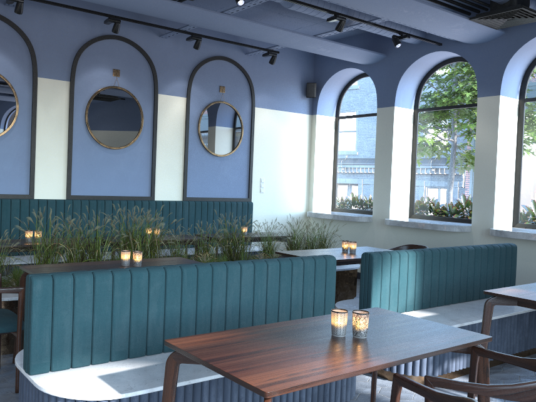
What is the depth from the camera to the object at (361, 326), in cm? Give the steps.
Edge pixels: (361, 310), (359, 338)
True span parallel to the image plane ~ 13.4 cm
Apparent span = sqrt((361 - 359)**2 + (338 - 310)**2) = 28 px
Focal length ~ 560 px
Distance = focal length * true span / apparent span = 560 * 13.4 / 28 = 268.0 cm
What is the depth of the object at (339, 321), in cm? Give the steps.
Edge pixels: (339, 308), (339, 337)
True span parallel to the image plane ~ 13.5 cm
Apparent span = 337 - 308 = 29 px
Distance = focal length * true span / apparent span = 560 * 13.5 / 29 = 260.7 cm
